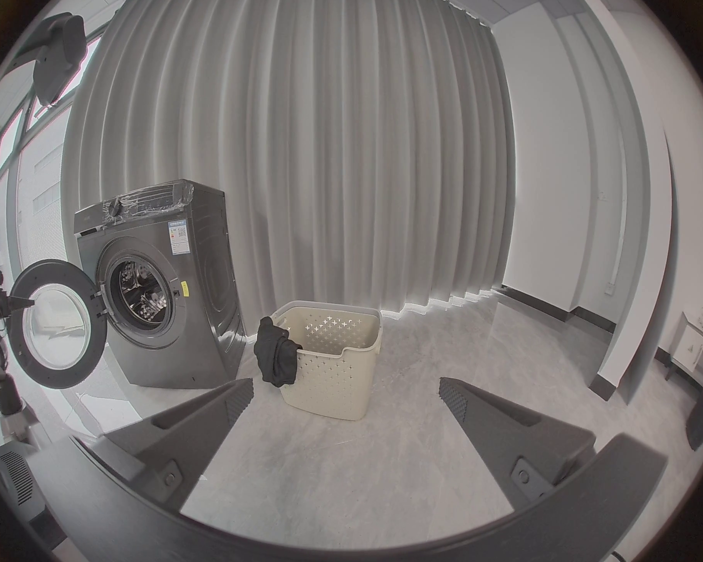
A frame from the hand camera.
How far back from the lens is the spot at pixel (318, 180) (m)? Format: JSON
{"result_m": 0.963}
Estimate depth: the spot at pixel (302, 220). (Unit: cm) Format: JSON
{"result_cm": 103.0}
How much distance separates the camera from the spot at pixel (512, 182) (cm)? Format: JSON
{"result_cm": 139.7}
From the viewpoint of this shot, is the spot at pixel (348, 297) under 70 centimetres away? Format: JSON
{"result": false}
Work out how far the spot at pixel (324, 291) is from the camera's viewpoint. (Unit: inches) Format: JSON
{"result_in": 46.5}
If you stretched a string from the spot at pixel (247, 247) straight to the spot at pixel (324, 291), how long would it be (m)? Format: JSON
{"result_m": 0.504}
